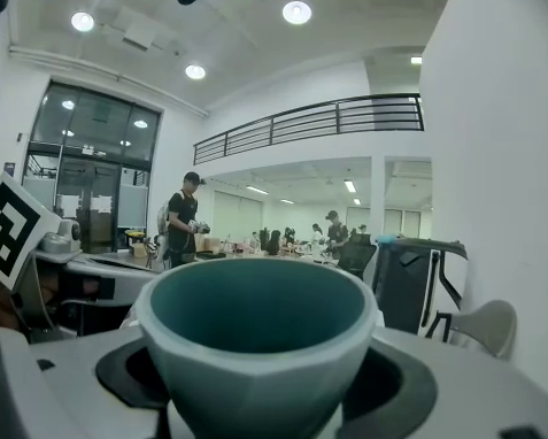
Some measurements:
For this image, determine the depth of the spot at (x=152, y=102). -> 4.27 meters
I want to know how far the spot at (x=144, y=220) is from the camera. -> 4.73 meters
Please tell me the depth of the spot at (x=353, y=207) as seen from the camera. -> 6.03 meters
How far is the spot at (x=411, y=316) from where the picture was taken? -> 1.00 meters
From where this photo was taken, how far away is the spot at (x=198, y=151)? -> 5.68 meters
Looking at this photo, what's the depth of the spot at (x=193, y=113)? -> 5.52 meters
